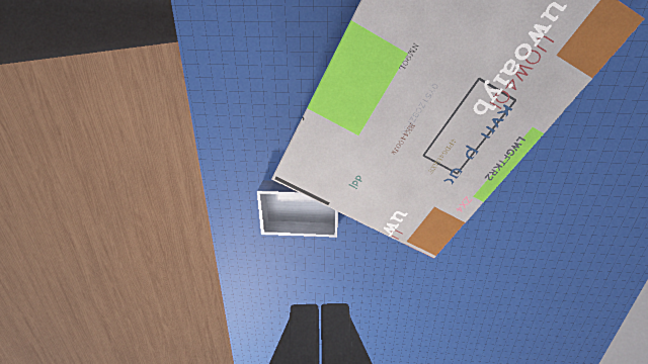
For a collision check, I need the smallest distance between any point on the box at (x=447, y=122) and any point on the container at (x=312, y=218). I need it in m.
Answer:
About 0.004 m
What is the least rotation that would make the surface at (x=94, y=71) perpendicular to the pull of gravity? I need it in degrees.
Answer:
About 0°
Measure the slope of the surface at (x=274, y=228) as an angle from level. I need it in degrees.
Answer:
About 88°
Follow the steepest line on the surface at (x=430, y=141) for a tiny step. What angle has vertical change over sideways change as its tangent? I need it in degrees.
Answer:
About 0°
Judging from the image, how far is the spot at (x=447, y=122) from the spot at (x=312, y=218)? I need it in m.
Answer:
About 0.162 m
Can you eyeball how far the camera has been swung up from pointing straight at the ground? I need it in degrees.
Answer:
About 27°
